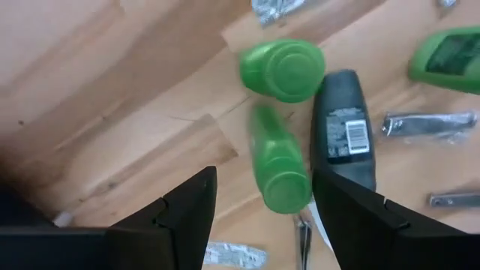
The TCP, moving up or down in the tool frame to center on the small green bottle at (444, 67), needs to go 0.045 meters up.
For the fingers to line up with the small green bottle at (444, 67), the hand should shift 0.119 meters to the right.
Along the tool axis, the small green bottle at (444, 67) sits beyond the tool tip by 0.063 meters.
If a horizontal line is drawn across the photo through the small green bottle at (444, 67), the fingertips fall below it.
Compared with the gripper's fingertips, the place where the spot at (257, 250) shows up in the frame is lower.
